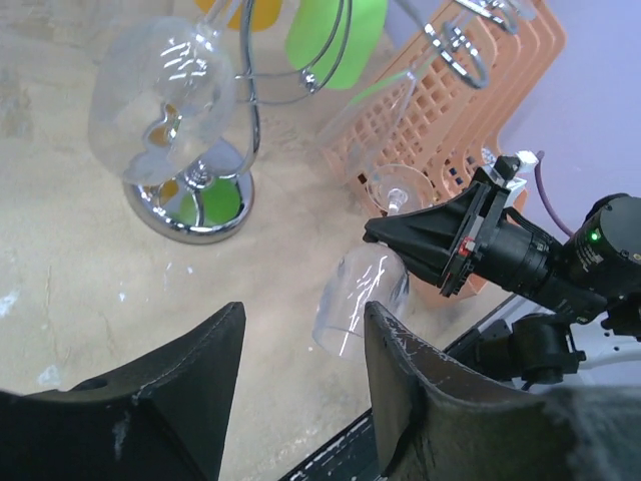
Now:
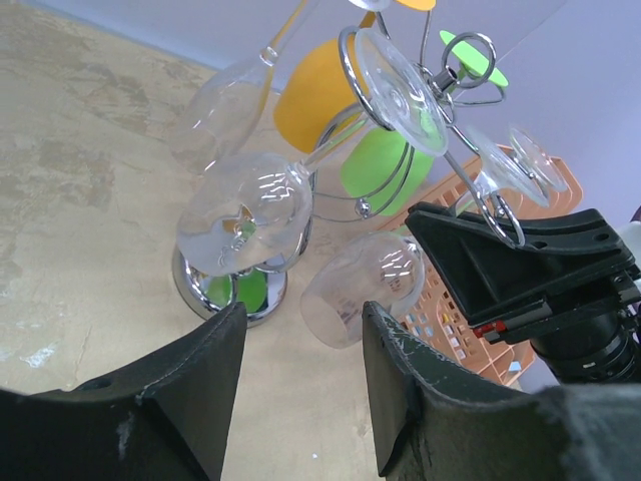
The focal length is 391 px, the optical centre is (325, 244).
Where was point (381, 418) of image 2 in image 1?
on the gripper
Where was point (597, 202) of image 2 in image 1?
[583, 45]
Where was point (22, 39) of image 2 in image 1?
out of view
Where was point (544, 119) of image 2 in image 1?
out of view
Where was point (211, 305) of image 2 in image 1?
[179, 224]
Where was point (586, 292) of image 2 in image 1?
moved
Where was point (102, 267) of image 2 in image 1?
[45, 203]
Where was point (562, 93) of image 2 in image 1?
out of view
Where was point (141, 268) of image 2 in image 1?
[90, 197]
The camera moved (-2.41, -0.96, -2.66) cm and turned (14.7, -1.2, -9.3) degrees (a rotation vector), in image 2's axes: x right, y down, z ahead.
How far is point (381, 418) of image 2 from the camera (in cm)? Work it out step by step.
Match in image 1: it moves with the camera, so can't triangulate
Depth by eye: about 10.2 cm
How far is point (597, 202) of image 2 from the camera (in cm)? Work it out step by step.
Match in image 1: (583, 45)
Lens distortion: small
Without the rotation = (583, 45) rotated by (-14.7, 1.2, 9.3) degrees = (594, 197)
Shift in y = 197 - 202 = -5 px, too small to triangulate
Depth by eye: about 74.0 cm
